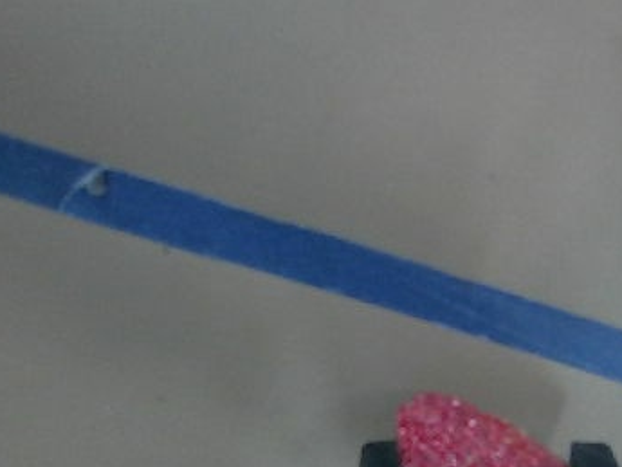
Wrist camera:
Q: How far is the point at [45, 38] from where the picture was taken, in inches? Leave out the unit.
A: 5.1
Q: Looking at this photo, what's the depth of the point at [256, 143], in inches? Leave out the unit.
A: 5.2
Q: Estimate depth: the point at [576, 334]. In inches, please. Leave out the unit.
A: 5.6
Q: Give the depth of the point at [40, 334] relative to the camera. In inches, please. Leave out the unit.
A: 5.8
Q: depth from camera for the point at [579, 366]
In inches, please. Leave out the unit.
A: 5.7
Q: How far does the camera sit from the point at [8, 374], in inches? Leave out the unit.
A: 5.9
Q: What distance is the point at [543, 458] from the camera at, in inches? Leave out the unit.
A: 5.3
